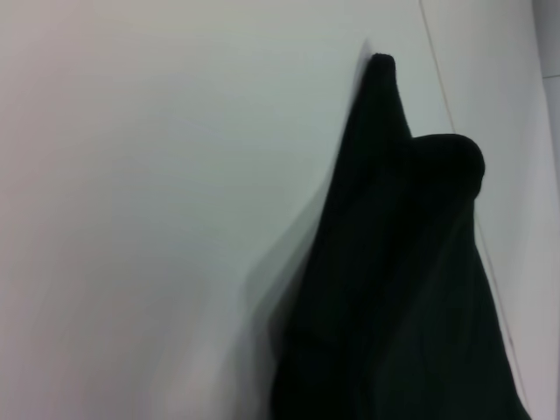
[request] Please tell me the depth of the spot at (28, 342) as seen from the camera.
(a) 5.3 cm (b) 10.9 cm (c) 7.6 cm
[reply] (b)
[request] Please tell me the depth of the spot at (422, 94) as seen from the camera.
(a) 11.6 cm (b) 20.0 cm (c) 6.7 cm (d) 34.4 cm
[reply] (d)
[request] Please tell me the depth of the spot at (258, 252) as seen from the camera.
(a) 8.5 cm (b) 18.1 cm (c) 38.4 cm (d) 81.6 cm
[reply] (b)
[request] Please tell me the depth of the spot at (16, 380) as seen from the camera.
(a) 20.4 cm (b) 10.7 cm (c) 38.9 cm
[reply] (b)
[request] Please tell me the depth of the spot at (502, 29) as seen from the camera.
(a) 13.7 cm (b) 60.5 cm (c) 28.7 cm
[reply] (b)
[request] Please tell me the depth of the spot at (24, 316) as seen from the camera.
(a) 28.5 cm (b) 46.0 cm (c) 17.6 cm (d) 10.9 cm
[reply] (d)
